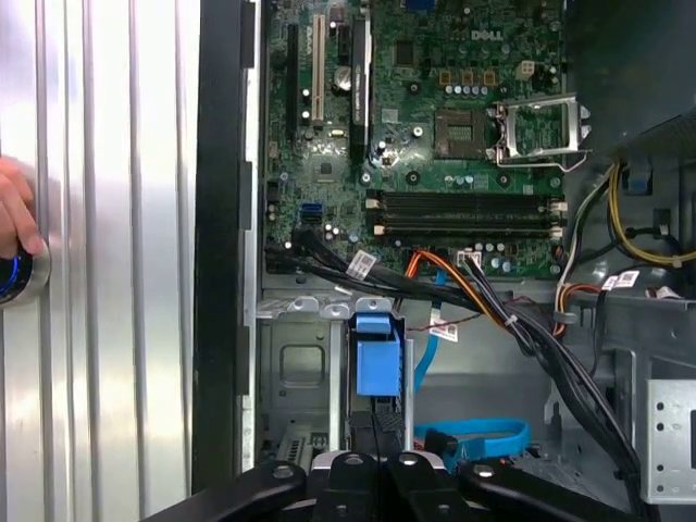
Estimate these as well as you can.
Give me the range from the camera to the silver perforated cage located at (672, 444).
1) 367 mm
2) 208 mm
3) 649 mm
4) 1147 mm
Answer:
2
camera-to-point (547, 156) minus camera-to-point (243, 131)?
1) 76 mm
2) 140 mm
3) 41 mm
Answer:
2
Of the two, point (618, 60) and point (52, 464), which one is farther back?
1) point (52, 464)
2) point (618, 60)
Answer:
1
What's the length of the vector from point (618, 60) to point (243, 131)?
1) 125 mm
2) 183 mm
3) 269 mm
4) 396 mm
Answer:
3
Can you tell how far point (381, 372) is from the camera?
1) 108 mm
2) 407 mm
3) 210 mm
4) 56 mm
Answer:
3
